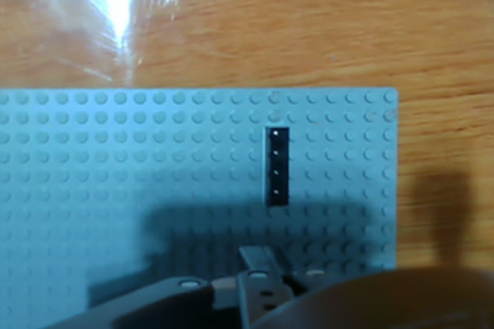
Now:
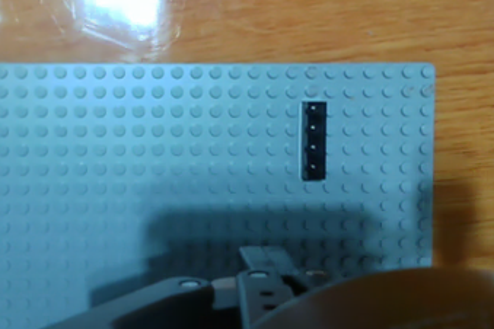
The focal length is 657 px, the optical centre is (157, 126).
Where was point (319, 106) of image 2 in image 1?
[282, 132]
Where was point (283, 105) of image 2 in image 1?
[246, 130]
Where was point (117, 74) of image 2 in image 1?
[79, 100]
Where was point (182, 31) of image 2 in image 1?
[146, 55]
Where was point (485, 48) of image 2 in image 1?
[449, 72]
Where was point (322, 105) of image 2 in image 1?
[285, 130]
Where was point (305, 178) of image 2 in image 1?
[268, 203]
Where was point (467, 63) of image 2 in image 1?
[430, 87]
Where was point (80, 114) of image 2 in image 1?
[43, 139]
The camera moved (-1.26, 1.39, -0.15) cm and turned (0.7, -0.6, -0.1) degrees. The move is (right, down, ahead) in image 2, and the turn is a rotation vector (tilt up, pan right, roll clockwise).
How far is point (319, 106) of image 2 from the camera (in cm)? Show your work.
Match in image 1: (282, 132)
Lens distortion: small
Corrected for the turn = (282, 132) rotated by (-0.7, 0.6, 0.1) degrees = (289, 140)
Shift in y = 140 − 106 = 34 px
Pixels from centre = 140 − 126 = 14 px
Depth = (focal length × move down − pixels from centre × move ahead) ÷ shift = (657 × 1.39 − 14 × (-0.15)) ÷ 34 = (913.23 − (-2.1)) ÷ 34 = 915.33 ÷ 34 = 26.9 cm
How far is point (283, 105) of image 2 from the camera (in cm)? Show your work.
Match in image 1: (246, 130)
Lens distortion: small
Corrected for the turn = (246, 130) rotated by (-0.7, 0.6, 0.1) degrees = (253, 138)
Shift in y = 138 − 105 = 33 px
Pixels from centre = 138 − 126 = 12 px
Depth = (focal length × move down − pixels from centre × move ahead) ÷ shift = (657 × 1.39 − 12 × (-0.15)) ÷ 33 = (913.23 − (-1.8)) ÷ 33 = 915.03 ÷ 33 = 27.7 cm
